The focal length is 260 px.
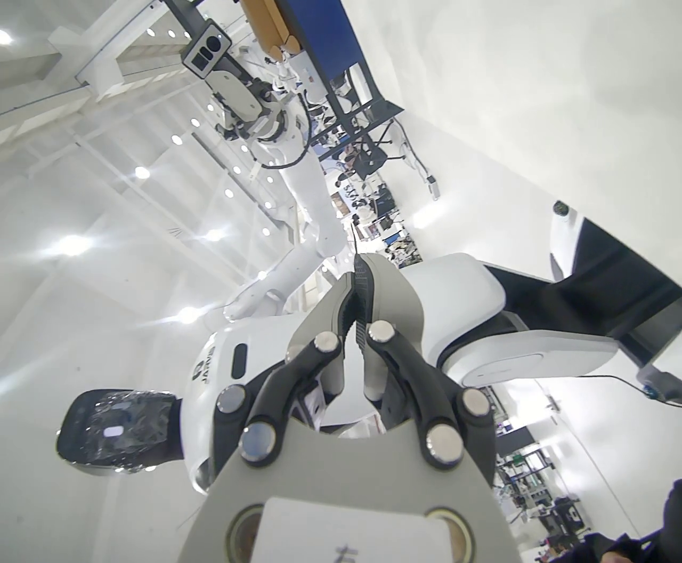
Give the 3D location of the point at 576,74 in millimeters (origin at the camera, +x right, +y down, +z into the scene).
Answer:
(149, -132, 164)

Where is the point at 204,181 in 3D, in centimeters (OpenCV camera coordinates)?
(-295.3, -171.2, 482.0)

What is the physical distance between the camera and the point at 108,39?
9.822 ft

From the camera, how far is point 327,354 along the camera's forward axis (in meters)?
0.080

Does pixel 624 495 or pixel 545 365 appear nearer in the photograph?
pixel 545 365

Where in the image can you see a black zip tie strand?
[354,241]

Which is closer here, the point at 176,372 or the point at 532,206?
the point at 532,206

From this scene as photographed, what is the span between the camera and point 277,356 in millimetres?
444

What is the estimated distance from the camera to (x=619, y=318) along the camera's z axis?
54.4 centimetres

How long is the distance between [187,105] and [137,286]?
4.238 meters

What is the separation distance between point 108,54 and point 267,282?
16.723ft

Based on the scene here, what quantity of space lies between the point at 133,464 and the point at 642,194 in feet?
2.722

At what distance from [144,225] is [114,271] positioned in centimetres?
84.0

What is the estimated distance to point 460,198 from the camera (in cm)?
215.8

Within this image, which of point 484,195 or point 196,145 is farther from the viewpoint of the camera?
point 196,145

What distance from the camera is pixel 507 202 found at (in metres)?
1.561

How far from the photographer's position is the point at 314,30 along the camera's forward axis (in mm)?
1171

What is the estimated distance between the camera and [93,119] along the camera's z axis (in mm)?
3239
